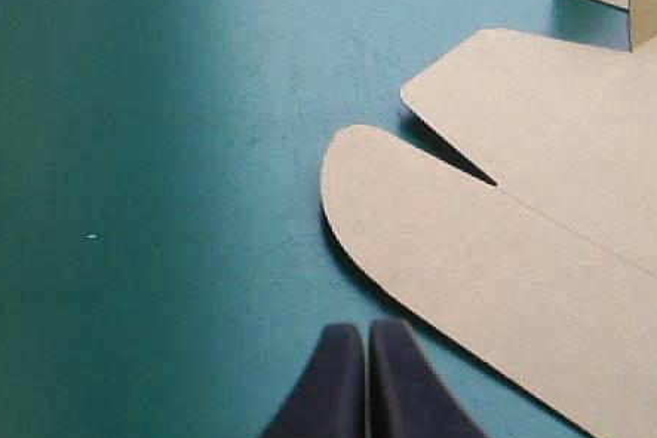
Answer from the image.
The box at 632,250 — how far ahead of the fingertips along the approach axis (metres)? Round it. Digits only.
0.25

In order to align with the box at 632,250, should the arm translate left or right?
right

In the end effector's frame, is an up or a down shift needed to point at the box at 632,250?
down

